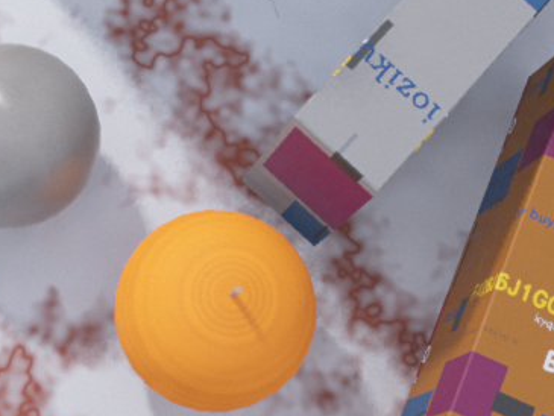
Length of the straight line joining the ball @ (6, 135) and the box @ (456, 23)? 158 mm
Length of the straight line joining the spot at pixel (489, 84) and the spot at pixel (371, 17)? 54 mm
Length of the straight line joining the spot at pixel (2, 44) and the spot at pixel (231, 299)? 122 mm
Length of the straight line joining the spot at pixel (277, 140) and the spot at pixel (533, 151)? 99 mm
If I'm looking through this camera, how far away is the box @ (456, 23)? 602 mm
